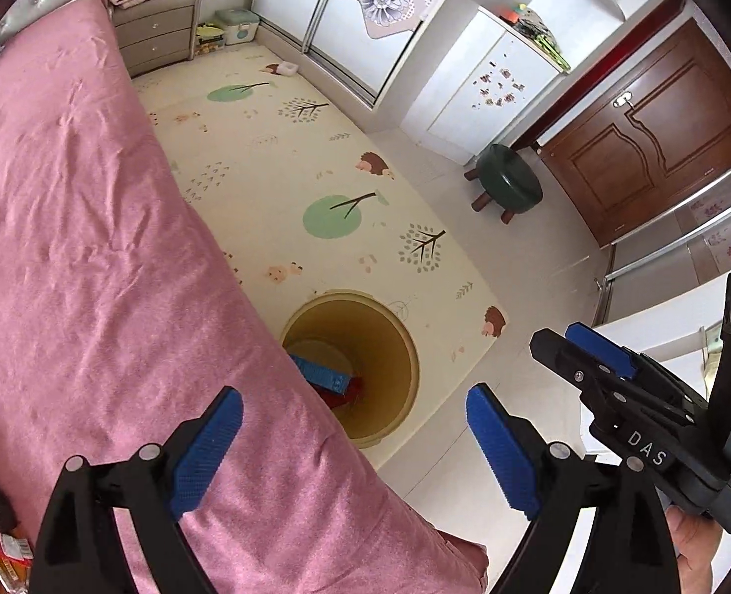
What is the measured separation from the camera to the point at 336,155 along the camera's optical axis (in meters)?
1.06

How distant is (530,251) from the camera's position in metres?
1.39

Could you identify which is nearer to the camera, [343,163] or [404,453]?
[404,453]

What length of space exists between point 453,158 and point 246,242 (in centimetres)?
107.3

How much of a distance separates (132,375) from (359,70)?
4.427ft

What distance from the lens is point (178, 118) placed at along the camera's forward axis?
852 mm

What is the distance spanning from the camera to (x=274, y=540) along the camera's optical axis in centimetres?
18.7

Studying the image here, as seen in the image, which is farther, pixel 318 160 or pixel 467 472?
pixel 318 160

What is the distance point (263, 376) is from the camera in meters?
0.25

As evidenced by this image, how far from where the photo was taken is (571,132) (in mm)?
1627

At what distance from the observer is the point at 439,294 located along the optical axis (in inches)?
40.12

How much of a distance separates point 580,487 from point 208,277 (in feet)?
0.99

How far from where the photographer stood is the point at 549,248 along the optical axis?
1492 millimetres

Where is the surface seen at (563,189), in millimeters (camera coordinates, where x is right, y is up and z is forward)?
(1573, 857, 1938)

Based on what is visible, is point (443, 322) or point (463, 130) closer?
point (443, 322)

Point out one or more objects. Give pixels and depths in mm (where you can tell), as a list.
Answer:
- pink bed (80, 273)
- yellow bin (393, 333): 619 mm
- red pouch (340, 397): 730 mm
- blue nasal-spray box (320, 371): 670 mm

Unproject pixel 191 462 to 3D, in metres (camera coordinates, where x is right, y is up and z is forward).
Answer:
(-0.051, -0.048, 0.069)

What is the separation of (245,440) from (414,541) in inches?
7.70
